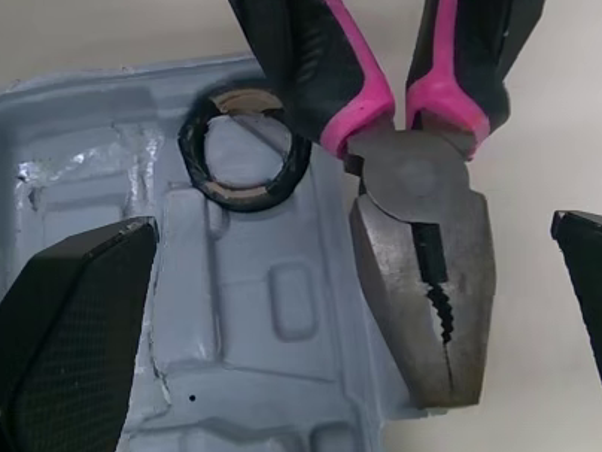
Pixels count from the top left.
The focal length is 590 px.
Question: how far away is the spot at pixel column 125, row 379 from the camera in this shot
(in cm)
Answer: 8.6 cm.

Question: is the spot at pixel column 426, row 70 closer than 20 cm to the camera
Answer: Yep.

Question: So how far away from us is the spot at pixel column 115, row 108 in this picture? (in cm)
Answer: 21.1 cm.

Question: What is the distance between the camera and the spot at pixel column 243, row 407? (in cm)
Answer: 18.7 cm.

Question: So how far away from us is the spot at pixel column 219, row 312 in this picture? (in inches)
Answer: 7.7 in.

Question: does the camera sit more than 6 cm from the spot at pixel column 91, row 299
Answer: Yep.

